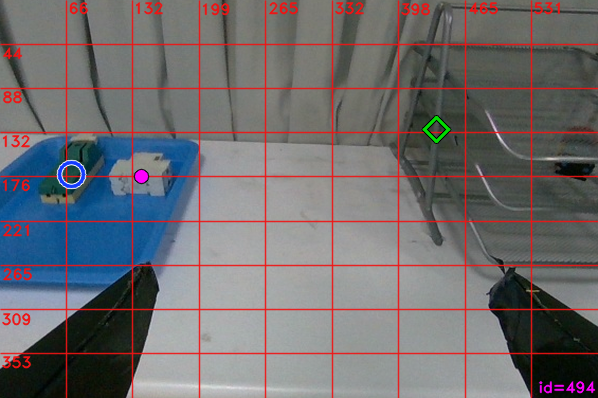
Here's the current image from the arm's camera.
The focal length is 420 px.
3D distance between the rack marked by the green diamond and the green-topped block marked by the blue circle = 49.3 cm
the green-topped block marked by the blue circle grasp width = 5.4 cm
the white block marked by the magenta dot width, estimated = 8.4 cm
